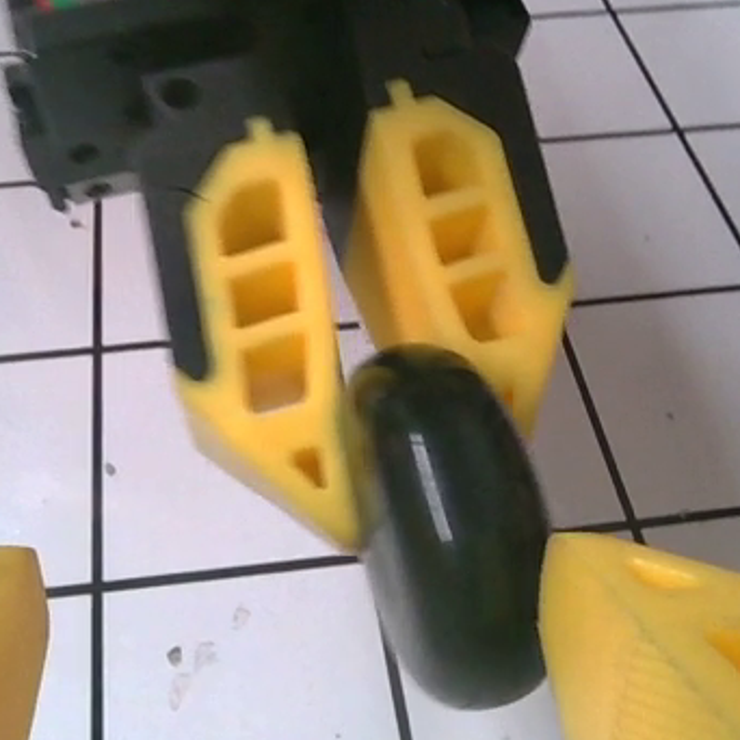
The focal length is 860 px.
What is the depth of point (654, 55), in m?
0.479
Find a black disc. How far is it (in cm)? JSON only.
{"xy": [455, 520], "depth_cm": 10.3}
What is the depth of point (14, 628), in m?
0.085
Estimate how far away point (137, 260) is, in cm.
39.2
